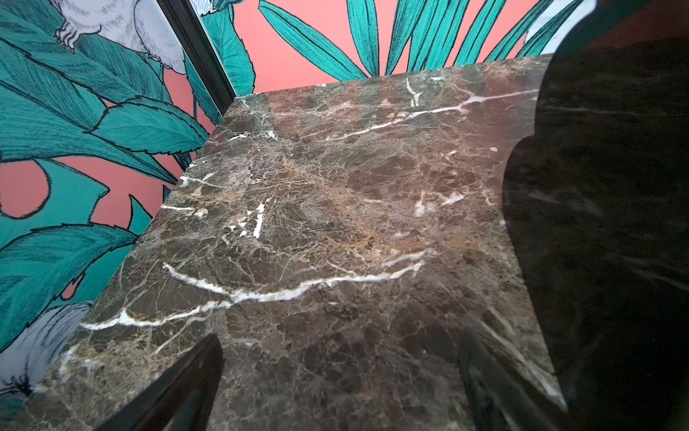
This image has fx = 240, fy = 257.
hey which is further back, the spot at pixel (392, 121) or the spot at pixel (445, 355) the spot at pixel (392, 121)
Can you see whether the spot at pixel (490, 204) or the spot at pixel (240, 406) is farther from the camera? the spot at pixel (490, 204)
Depth estimate for the spot at pixel (572, 148), please. about 21.3 centimeters
